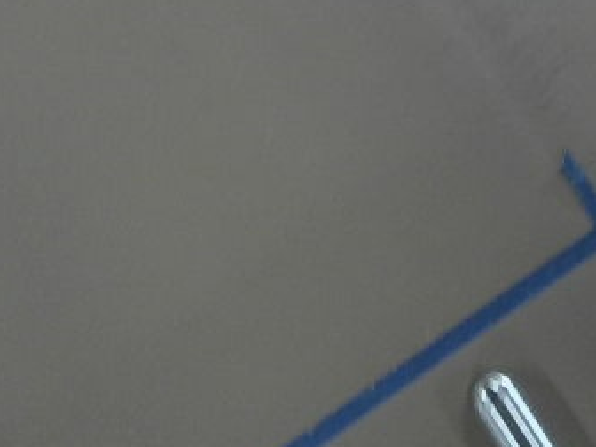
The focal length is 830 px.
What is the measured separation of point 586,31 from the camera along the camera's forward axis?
37.8 centimetres

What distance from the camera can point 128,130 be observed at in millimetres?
400

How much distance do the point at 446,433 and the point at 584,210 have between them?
0.120 m

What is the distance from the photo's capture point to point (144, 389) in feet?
1.298

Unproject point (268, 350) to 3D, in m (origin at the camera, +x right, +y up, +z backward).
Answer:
(-0.013, -0.058, -0.390)

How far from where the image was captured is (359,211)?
387 mm

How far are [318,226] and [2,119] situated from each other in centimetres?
16.1

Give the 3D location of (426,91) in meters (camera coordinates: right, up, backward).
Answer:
(0.061, 0.063, -0.385)

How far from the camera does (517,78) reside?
1.248 ft

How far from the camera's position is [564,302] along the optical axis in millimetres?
376

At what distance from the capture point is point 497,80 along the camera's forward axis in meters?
0.381

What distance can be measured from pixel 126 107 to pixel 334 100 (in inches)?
3.93

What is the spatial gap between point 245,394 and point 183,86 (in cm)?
14.8

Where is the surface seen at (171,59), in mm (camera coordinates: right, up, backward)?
(-61, 79, -399)

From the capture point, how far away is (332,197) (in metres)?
0.388

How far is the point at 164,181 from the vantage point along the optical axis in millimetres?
397

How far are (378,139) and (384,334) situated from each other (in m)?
0.091

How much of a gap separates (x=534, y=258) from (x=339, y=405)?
112mm
